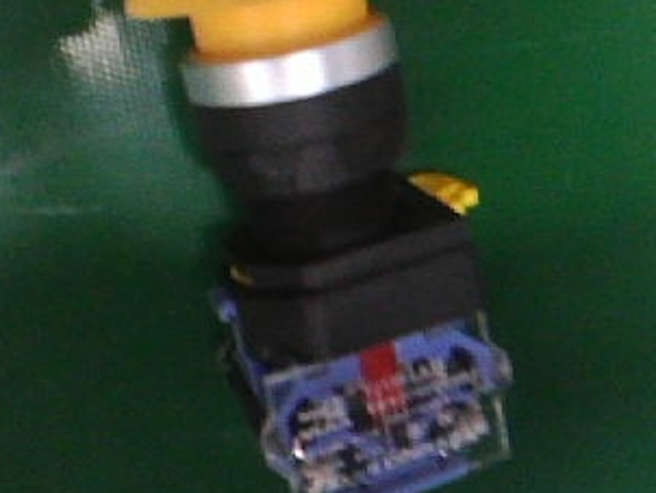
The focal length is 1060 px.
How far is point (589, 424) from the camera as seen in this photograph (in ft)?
0.623

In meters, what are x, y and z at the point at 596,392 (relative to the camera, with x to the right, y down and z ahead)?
(0.047, 0.026, 0.188)

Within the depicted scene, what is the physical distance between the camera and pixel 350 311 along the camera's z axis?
0.146 meters

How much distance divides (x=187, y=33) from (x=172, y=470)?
0.233 ft

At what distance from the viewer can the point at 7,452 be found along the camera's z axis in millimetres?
168

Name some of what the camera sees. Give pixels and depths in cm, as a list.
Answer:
- button (326, 235): 14.7 cm

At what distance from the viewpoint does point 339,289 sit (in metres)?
0.145

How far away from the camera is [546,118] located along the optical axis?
172 millimetres

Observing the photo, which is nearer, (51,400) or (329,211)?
(329,211)

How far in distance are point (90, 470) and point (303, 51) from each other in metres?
0.080

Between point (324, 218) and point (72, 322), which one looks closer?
point (324, 218)

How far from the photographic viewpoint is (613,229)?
0.180 m

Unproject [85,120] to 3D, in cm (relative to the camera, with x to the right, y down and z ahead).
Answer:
(-3.7, -1.9, 16.1)

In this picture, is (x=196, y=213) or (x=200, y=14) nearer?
(x=200, y=14)

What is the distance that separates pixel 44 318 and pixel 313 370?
0.046 meters

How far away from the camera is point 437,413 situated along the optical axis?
0.155m

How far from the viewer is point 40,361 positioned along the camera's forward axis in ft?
0.547

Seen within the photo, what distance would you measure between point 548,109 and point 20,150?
0.083 meters
